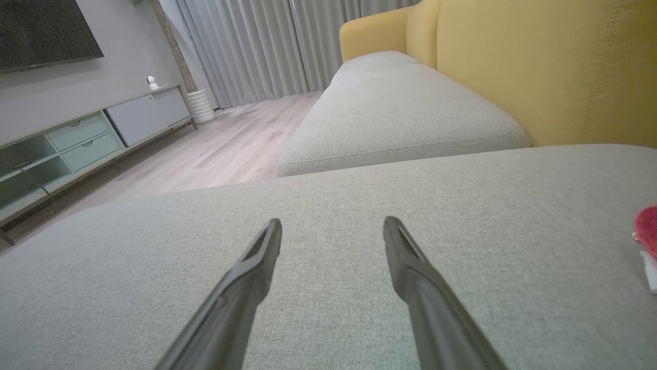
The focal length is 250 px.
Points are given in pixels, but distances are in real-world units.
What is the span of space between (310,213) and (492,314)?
0.189 meters

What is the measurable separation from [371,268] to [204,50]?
414.9cm

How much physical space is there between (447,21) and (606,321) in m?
1.313

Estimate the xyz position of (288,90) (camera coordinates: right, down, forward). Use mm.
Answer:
(-572, -1612, 3531)

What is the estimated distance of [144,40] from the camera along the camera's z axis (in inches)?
100.54

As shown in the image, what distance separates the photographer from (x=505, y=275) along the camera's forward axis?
17.6 cm

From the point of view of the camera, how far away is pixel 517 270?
0.586 feet

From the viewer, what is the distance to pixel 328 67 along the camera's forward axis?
3.316 m

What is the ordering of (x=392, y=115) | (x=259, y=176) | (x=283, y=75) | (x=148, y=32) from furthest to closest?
(x=283, y=75), (x=148, y=32), (x=259, y=176), (x=392, y=115)

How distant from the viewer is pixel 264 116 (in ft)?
8.796

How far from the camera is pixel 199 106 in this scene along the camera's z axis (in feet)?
9.917

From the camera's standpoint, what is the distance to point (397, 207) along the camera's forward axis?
0.265m

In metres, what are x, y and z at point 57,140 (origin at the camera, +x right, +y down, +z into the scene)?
(-1.779, -0.431, 1.571)

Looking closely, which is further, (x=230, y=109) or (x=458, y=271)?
(x=230, y=109)

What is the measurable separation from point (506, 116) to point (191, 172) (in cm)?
173.5

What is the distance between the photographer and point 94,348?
0.642ft

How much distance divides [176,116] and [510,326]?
3.149 meters

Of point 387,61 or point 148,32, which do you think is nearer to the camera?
point 387,61

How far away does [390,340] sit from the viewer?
0.156 metres

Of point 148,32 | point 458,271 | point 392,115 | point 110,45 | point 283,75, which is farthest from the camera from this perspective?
point 283,75

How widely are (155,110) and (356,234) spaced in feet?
9.268

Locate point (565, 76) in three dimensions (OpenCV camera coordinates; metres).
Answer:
(0.405, -0.221, 0.413)
